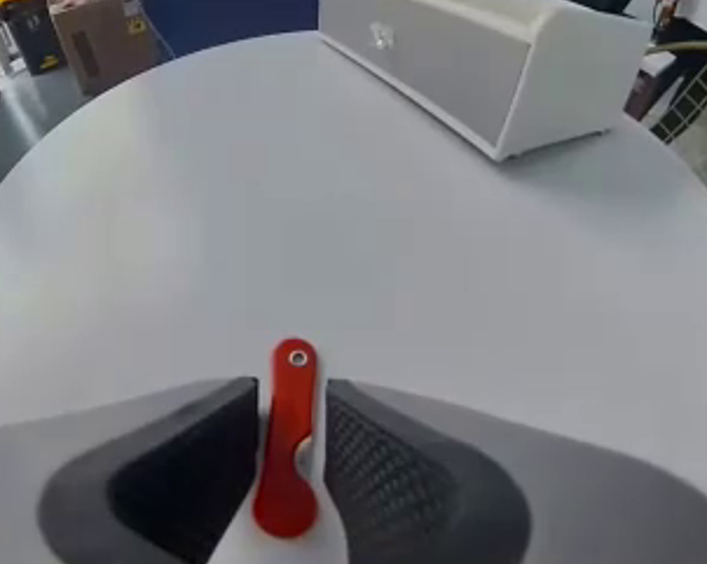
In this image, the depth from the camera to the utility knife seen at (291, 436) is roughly 4 inches.
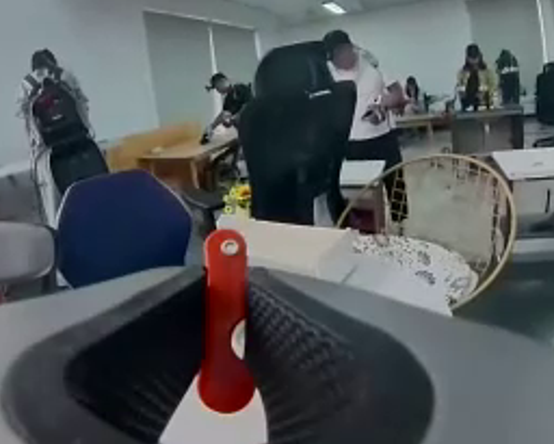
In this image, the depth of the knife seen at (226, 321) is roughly 5 inches.
